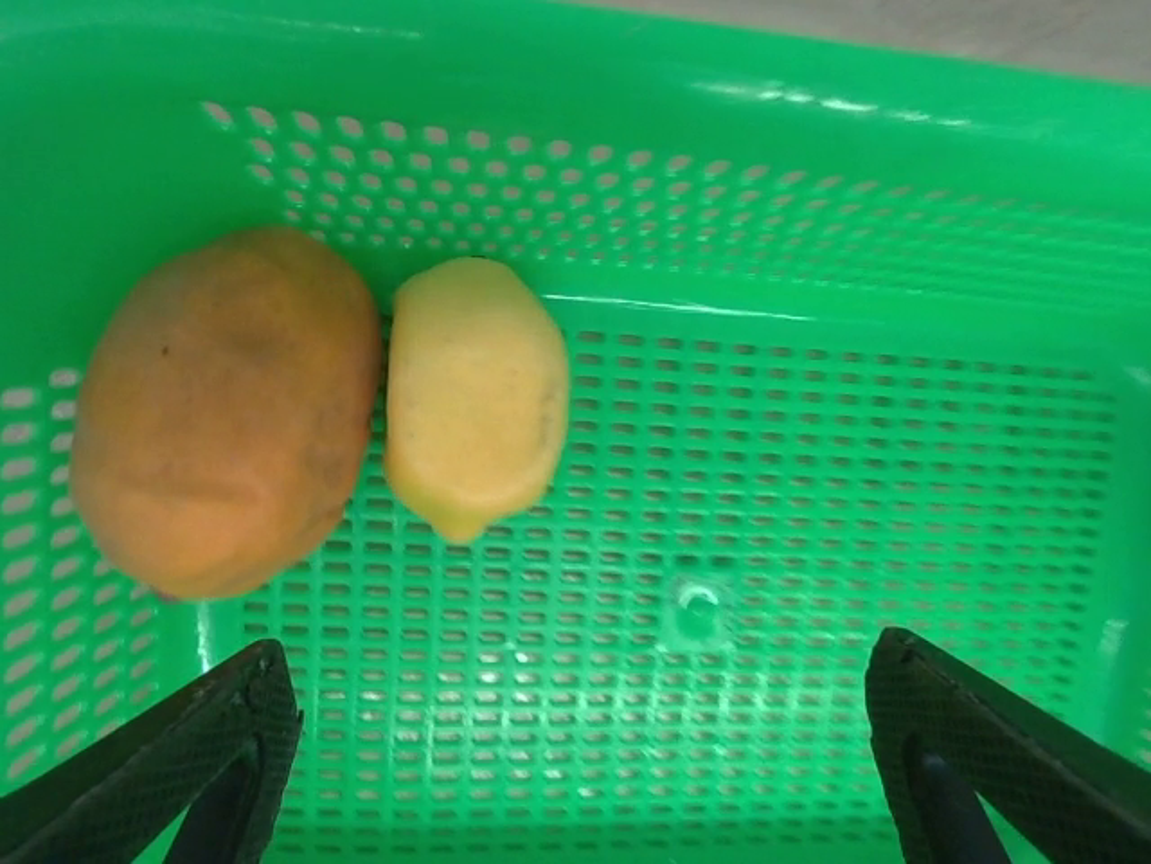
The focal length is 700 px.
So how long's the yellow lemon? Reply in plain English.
around 69mm
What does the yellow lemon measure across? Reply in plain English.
Just about 42mm.
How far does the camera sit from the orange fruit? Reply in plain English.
About 139mm.
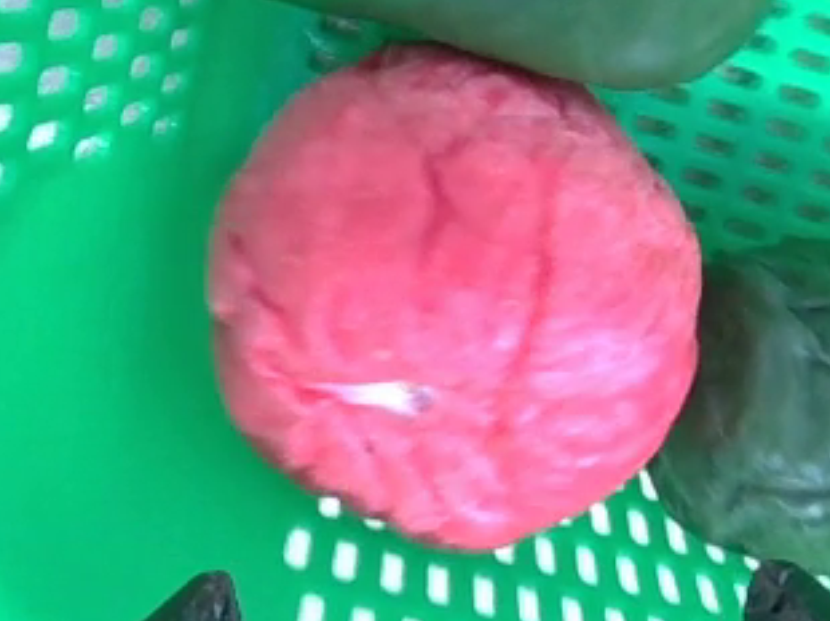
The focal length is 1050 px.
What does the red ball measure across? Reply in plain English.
Just about 66mm.
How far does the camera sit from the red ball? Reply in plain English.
About 129mm.
